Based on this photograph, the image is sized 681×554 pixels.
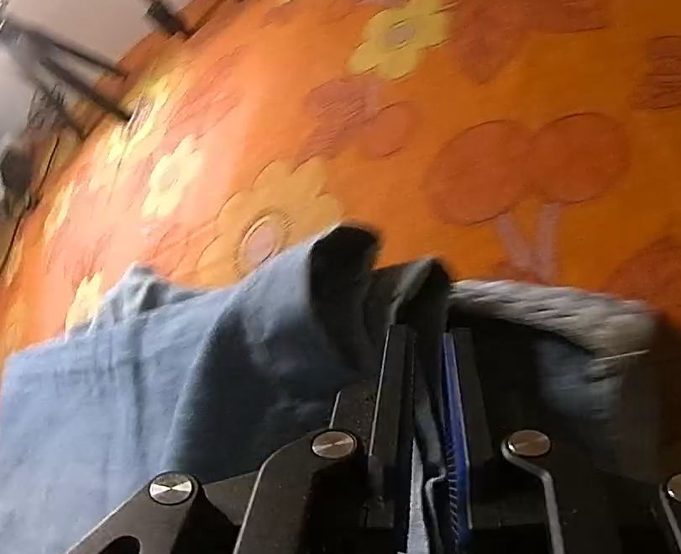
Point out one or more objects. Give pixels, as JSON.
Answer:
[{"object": "pants", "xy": [113, 403]}]

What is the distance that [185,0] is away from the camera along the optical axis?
0.54 m

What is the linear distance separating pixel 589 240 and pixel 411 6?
0.653 feet

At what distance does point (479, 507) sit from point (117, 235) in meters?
0.40

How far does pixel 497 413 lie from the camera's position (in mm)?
88

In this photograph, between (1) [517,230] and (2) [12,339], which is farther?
(2) [12,339]

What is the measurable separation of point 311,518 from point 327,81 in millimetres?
282

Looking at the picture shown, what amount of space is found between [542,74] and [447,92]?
0.05 m

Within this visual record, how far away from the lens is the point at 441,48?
256mm

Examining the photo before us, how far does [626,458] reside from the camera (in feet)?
0.41

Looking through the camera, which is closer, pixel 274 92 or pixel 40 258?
pixel 274 92

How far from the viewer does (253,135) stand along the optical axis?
32.9 cm

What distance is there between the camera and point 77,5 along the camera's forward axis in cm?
53.1

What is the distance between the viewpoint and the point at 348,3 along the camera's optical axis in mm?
329

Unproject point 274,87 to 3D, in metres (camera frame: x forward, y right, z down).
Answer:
(0.337, -0.048, -0.128)

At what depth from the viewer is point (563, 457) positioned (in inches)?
2.85

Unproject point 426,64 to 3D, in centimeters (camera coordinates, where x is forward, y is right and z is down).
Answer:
(25.7, 4.5, -11.4)

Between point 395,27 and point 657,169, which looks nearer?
point 657,169
